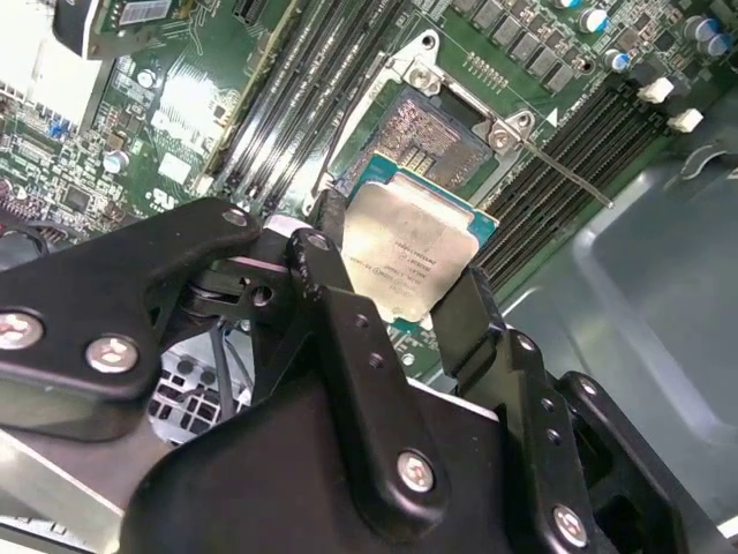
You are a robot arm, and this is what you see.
Please report the distance between the lens and the spot at pixel (67, 184). Report lengths in centimetres. A rough figure will do.
=> 23 cm
Estimate the true distance between the spot at pixel (625, 334) and the spot at pixel (20, 274). Report lengths in centimetres. A rough figure will do.
=> 20 cm
Let me know the depth of the spot at pixel (625, 334). Report lengths in centimetres. A rough figure will do.
=> 19 cm
I'm trying to tell which is farther from the camera, the spot at pixel (20, 274) or the spot at pixel (563, 443).
=> The spot at pixel (563, 443)
The spot at pixel (115, 73) nearer to the lens than the spot at pixel (28, 468)? Return a boolean.
=> False
Work out how far the spot at pixel (119, 316) is from the camera's viewpoint. Report lengths in centimetres. A rough figure will do.
=> 7 cm
Judging from the image, how far is the spot at pixel (115, 73) from the spot at pixel (119, 316) (centimetres)? A rough figure will do.
=> 19 cm
